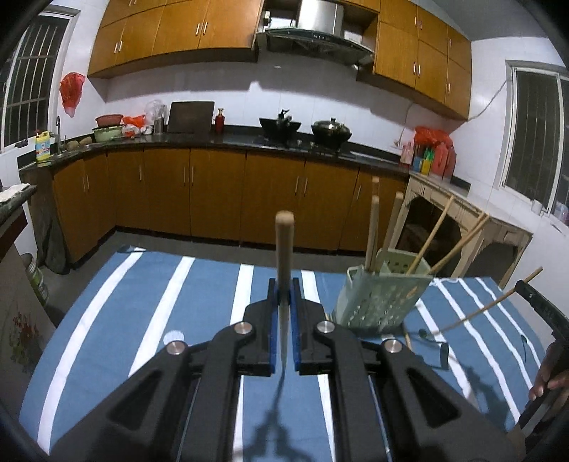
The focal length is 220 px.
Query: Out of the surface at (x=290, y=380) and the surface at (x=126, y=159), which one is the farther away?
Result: the surface at (x=126, y=159)
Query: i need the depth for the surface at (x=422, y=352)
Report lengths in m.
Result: 0.30m
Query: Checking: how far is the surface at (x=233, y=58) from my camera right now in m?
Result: 1.37m
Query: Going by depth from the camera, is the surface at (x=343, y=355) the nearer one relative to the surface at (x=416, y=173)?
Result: yes
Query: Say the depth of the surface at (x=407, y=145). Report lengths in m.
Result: 1.79m
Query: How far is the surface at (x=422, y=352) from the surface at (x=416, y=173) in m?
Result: 1.41m
